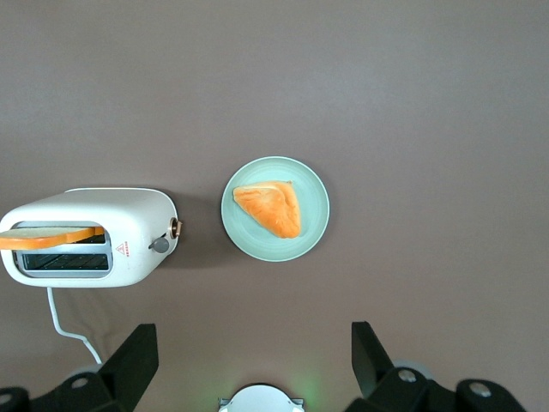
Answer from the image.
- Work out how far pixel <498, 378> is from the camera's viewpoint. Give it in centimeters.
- In this image, the depth of pixel <498, 378> is roughly 71.5cm.
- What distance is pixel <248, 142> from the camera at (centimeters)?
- The camera is separated from pixel <248, 142> by 60.9cm.
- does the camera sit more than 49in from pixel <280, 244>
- No
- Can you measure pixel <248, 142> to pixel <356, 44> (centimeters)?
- The 3D distance between pixel <248, 142> and pixel <356, 44> comes to 25.5cm.
